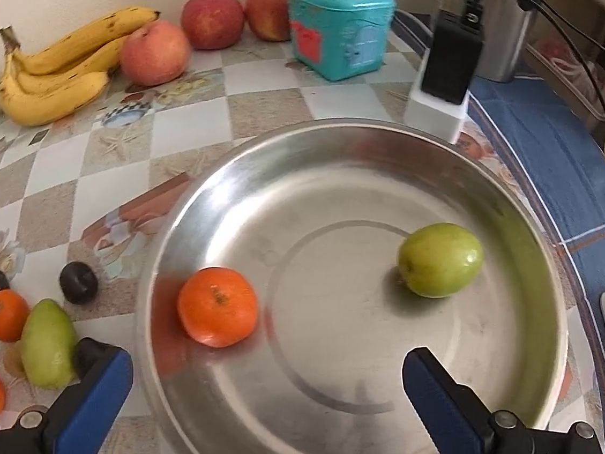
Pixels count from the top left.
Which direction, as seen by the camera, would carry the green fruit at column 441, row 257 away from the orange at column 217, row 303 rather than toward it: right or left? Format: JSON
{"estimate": "right"}
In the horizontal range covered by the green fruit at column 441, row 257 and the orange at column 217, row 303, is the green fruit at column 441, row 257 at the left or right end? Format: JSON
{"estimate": "right"}
